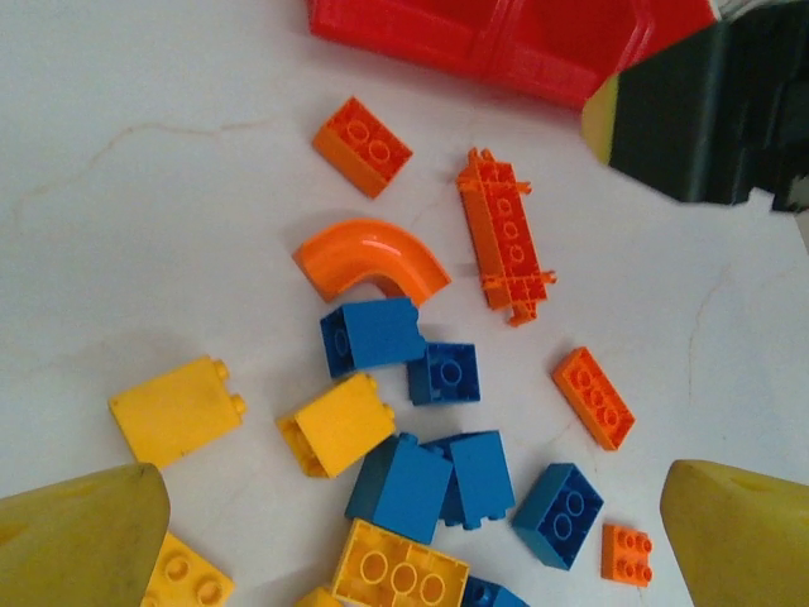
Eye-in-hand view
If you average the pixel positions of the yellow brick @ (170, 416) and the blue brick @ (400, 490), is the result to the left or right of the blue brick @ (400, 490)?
left
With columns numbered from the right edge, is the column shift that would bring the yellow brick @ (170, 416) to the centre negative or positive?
negative
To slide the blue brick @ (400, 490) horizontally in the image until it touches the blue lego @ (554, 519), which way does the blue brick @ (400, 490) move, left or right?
right
